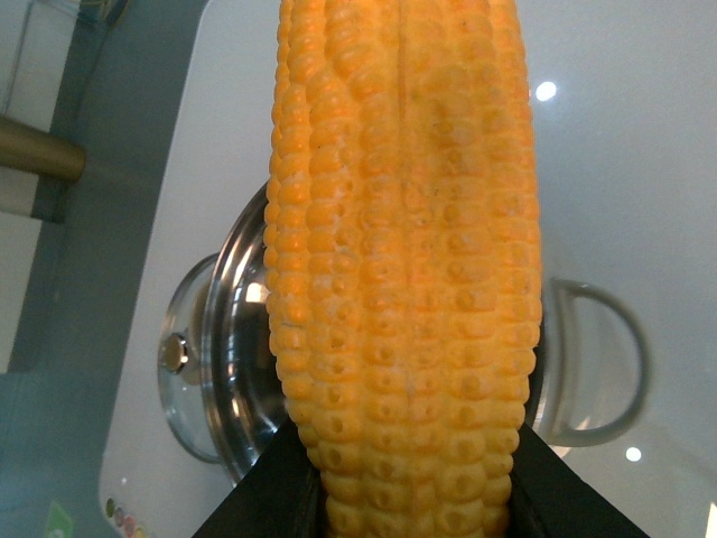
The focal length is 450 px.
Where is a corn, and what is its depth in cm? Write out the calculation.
Location: (401, 238)
Endpoints: (268, 269), (539, 269)
Size in pixels = 539 - 268 = 271 px
Real size ~ 4.3 cm
Depth = focal length * real size / size in pixels = 450 * 4.3 / 271 = 7.1 cm
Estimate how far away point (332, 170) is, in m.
0.068
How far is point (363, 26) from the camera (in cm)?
6.9
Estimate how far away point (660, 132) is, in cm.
29.8
